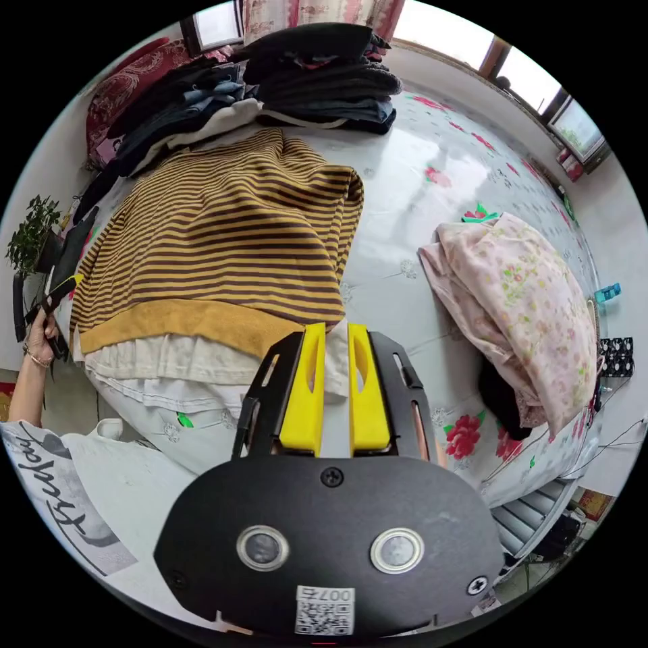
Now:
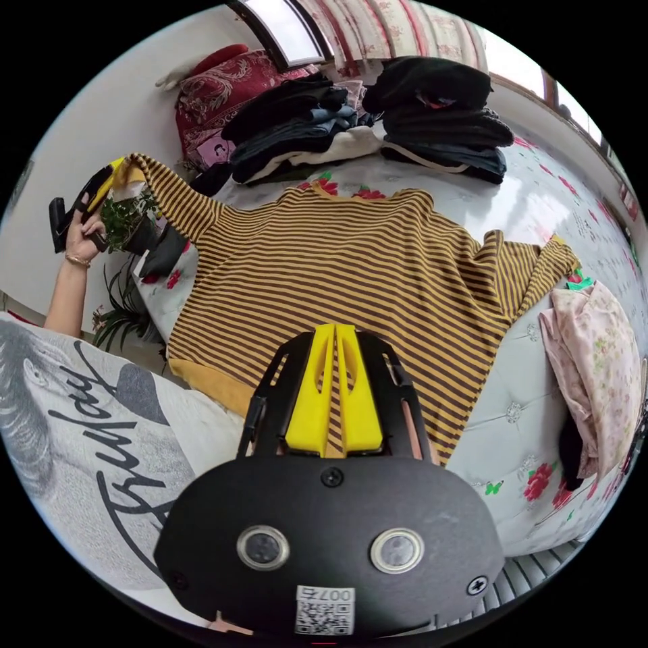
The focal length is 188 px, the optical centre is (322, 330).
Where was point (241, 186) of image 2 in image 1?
[127, 180]
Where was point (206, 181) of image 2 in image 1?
[102, 180]
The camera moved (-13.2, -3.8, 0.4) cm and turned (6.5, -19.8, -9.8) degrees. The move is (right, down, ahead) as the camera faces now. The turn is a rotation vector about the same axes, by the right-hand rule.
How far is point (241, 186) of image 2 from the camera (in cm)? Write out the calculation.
In image 1: (127, 180)
Lens distortion: too large to triangulate
Depth ≈ 56.3 cm
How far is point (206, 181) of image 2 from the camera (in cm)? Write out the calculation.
In image 1: (102, 180)
Lens distortion: too large to triangulate
Depth ≈ 62.8 cm
